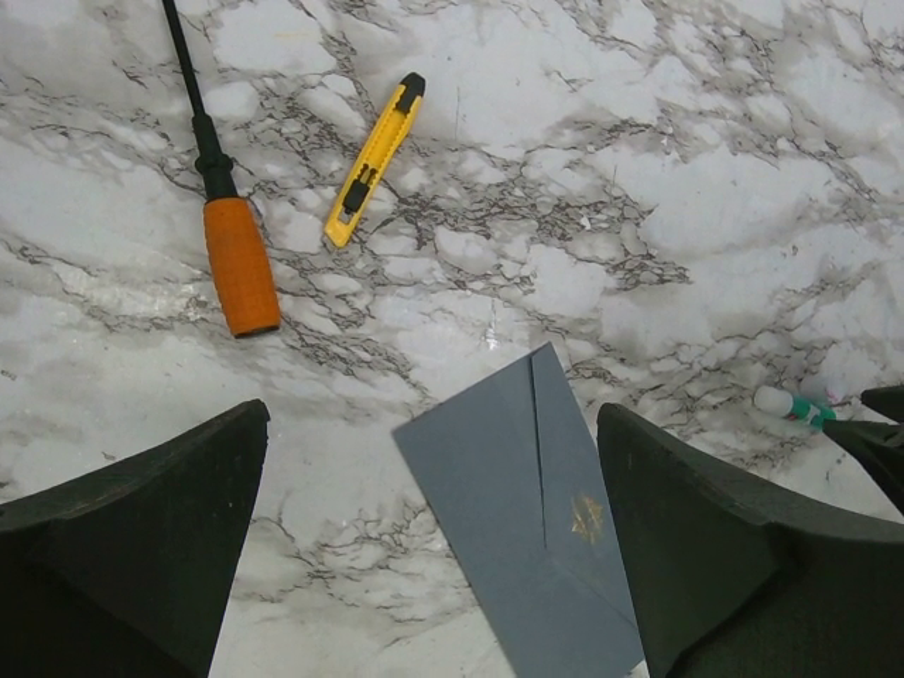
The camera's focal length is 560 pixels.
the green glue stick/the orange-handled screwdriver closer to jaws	The orange-handled screwdriver.
